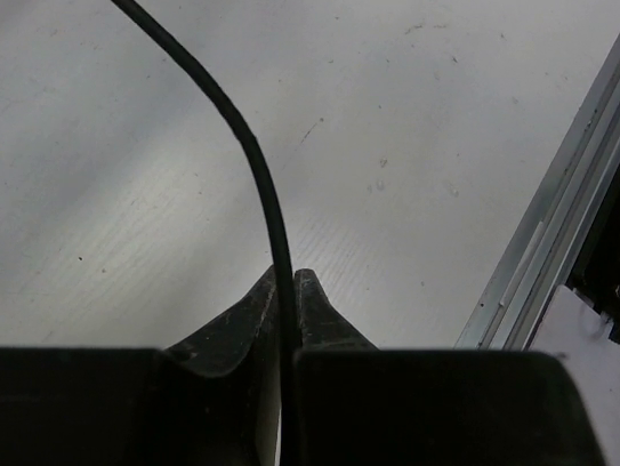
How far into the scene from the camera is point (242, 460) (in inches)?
2.59

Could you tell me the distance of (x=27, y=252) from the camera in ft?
0.722

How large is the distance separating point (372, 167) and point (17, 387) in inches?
10.45

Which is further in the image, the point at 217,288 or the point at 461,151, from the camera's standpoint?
the point at 461,151

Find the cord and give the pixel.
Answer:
[241, 133]

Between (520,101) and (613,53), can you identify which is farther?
(613,53)

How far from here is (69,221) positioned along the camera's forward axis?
0.747ft

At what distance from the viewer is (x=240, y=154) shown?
26.0cm

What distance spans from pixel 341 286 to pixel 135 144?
14.2 cm

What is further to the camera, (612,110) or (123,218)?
(612,110)

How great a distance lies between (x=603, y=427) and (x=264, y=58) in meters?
0.340

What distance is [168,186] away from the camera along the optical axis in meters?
0.245

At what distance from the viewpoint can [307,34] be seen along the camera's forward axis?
0.932 feet

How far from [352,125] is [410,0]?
0.108 m

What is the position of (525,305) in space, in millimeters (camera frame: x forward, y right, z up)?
(314, 151, -51)

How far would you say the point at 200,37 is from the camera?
26.2 cm

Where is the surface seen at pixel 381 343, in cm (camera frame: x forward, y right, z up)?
(27.2, 4.3, -6.7)

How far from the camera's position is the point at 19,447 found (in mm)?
31
